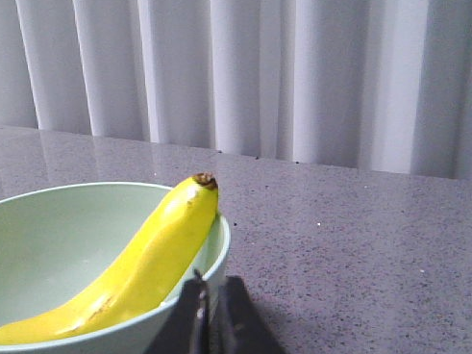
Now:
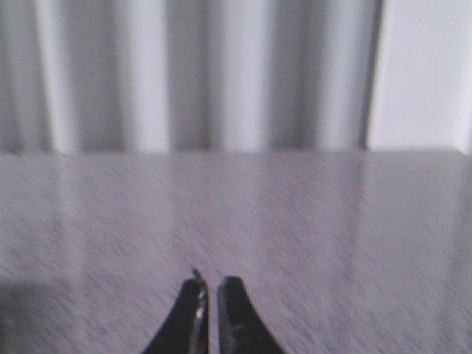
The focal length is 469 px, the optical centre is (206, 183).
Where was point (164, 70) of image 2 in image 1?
[417, 92]
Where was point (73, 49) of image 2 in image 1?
[323, 67]
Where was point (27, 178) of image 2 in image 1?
[267, 190]
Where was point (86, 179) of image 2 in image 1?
[322, 199]
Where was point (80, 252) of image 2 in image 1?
[323, 284]
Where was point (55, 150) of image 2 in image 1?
[289, 160]
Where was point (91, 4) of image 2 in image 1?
[350, 24]
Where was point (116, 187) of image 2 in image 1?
[353, 213]
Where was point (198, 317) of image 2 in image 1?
on the gripper
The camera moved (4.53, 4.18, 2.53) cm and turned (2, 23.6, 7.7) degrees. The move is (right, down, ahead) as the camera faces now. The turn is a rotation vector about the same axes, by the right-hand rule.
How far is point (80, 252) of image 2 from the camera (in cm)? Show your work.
Match in image 1: (323, 284)
Lens distortion: small
Without the rotation = (323, 284) rotated by (-2, -23.6, -7.7) degrees = (141, 296)
Disparity in x = 141 − 80 = 61 px
Pixels from centre = 141 − 206 = -65 px
Depth = (focal length × move right − pixels from centre × move ahead) ÷ disparity = (469 × 4.53 − (-65) × 2.53) ÷ 61 = (2124.57 − (-164.45)) ÷ 61 = 2289.02 ÷ 61 = 37.5 cm
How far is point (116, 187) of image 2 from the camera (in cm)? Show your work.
Match in image 1: (353, 213)
Lens distortion: small
Without the rotation = (353, 213) rotated by (-2, -23.6, -7.7) degrees = (159, 222)
Disparity in x = 159 − 116 = 43 px
Pixels from centre = 159 − 206 = -47 px
Depth = (focal length × move right − pixels from centre × move ahead) ÷ disparity = (469 × 4.53 − (-47) × 2.53) ÷ 43 = (2124.57 − (-118.91)) ÷ 43 = 2243.48 ÷ 43 = 52.2 cm
